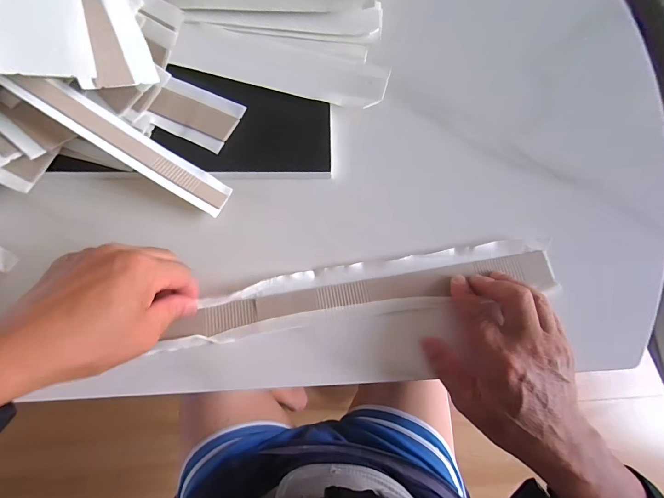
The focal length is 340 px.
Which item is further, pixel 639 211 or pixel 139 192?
pixel 639 211

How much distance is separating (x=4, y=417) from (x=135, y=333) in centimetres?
11.2

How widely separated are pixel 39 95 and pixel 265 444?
1.628ft

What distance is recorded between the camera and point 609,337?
39.7cm

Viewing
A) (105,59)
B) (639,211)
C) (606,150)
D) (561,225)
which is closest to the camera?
(105,59)

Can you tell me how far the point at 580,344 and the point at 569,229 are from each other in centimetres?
16.6

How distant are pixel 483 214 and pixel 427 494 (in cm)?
50.8

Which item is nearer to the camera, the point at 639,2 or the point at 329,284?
the point at 329,284

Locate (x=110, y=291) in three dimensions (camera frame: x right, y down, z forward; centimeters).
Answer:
(-14.5, 2.8, 22.1)

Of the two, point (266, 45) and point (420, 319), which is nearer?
point (420, 319)

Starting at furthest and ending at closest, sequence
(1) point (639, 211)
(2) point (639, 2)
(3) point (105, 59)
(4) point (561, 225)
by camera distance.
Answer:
1. (2) point (639, 2)
2. (4) point (561, 225)
3. (1) point (639, 211)
4. (3) point (105, 59)

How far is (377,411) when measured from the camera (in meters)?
0.517

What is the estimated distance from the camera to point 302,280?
0.322 m

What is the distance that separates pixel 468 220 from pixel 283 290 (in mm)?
544

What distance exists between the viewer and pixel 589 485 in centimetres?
24.7

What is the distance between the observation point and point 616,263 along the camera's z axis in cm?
39.8

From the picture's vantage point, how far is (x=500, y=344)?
0.266 meters

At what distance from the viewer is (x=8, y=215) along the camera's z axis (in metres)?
0.325

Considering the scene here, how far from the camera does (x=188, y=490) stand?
45.9 centimetres

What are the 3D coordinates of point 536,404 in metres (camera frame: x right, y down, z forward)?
(0.154, 0.118, 0.254)

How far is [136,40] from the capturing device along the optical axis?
314mm

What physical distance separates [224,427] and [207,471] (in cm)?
6.3

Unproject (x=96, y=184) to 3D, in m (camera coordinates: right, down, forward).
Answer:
(-0.229, -0.063, 0.328)
